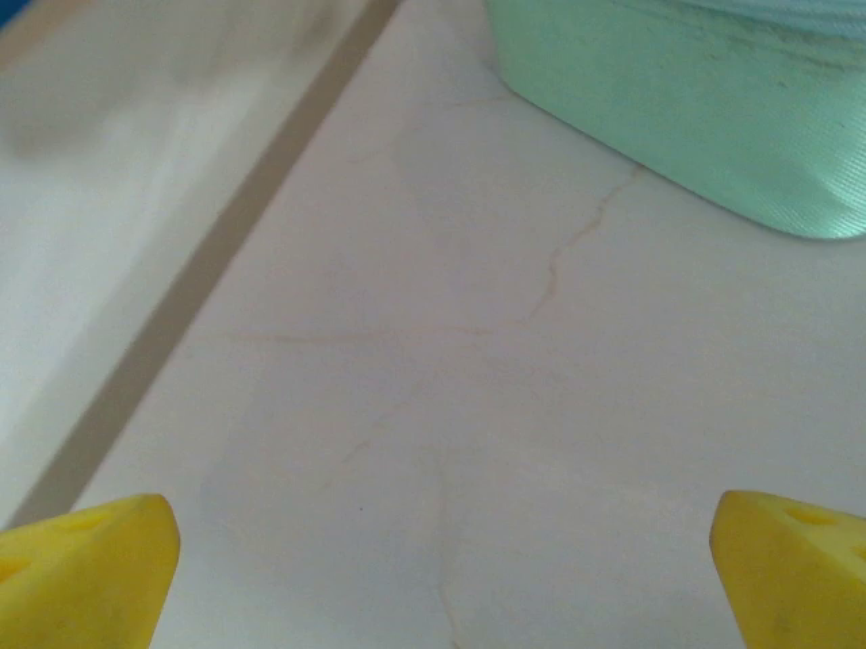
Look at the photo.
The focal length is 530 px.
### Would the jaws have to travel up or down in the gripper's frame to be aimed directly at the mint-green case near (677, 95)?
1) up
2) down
1

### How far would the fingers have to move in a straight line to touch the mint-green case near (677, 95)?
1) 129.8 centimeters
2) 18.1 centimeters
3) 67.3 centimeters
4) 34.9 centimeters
2

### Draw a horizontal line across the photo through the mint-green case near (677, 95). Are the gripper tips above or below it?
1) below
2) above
1

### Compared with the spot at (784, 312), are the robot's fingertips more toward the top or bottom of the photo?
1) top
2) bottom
2

